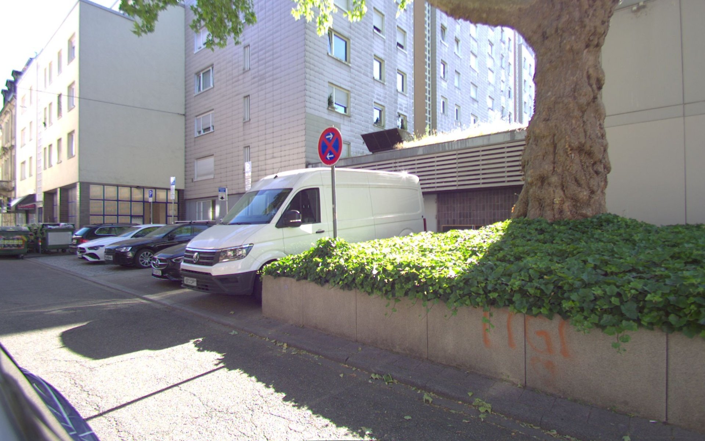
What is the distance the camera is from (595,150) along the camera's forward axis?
619 cm

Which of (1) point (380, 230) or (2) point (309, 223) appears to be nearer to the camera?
(2) point (309, 223)

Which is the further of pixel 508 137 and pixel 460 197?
pixel 460 197

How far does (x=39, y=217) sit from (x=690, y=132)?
36.9 metres

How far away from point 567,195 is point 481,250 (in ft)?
8.45

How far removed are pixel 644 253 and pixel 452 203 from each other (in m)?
9.70

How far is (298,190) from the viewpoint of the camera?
23.3ft

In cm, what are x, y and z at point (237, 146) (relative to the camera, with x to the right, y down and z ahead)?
(-630, -407, 2095)

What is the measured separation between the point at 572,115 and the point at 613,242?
2.94 meters

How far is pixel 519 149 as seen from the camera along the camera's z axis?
11.3 metres

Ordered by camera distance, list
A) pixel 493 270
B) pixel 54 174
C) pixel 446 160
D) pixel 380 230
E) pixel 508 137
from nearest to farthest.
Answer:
1. pixel 493 270
2. pixel 380 230
3. pixel 508 137
4. pixel 446 160
5. pixel 54 174

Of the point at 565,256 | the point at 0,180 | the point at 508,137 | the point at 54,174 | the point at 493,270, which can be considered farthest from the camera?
the point at 0,180

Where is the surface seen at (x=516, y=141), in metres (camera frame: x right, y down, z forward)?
(5.24, -2.34, 11.36)

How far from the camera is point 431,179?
14.0 m

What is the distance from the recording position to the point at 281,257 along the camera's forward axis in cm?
663

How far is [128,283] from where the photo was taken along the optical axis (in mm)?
9310

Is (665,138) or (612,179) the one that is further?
(665,138)

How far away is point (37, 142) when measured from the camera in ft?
91.2

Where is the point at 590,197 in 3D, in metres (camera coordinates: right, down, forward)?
(4.08, -0.36, 6.15)

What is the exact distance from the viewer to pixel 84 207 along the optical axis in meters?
20.7

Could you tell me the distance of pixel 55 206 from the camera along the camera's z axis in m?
26.2

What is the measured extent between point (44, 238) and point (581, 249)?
2108 centimetres

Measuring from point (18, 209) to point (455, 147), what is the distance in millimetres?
31696
